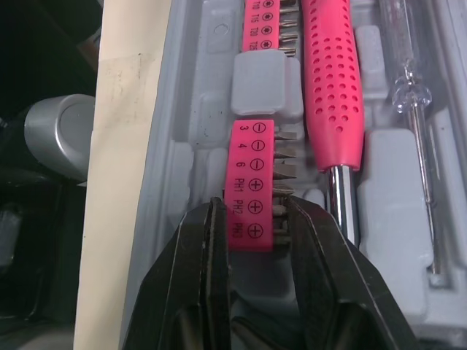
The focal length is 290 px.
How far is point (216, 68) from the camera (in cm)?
13.8
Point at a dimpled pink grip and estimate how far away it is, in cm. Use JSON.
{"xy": [333, 85], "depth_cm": 10.7}
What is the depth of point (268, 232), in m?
0.093
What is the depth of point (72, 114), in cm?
28.5
